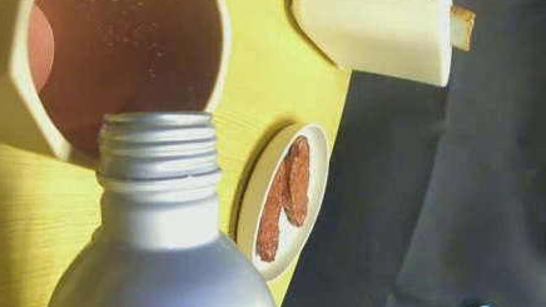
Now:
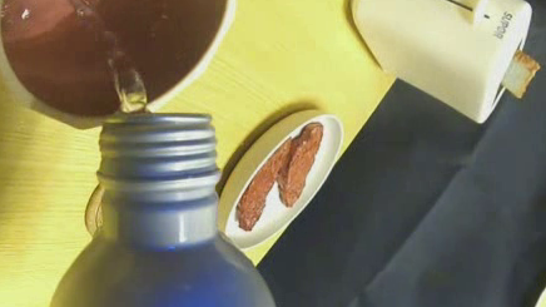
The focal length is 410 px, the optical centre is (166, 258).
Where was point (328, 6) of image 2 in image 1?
[273, 17]
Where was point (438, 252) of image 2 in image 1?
[452, 222]
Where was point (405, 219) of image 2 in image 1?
[409, 202]
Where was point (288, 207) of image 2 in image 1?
[300, 226]
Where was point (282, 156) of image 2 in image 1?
[281, 178]
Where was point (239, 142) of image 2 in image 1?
[239, 175]
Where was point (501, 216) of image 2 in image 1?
[494, 167]
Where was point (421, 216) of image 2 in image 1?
[422, 193]
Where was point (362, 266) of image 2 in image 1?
[387, 259]
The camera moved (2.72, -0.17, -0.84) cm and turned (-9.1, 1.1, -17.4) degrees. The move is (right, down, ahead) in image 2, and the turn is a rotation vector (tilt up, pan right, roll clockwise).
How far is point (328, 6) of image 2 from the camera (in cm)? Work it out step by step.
Match in image 1: (273, 17)
Lens distortion: too large to triangulate
Depth by eye ≈ 30.5 cm
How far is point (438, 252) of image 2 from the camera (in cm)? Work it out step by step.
Match in image 1: (452, 222)
Lens distortion: too large to triangulate
Depth by eye ≈ 59.7 cm
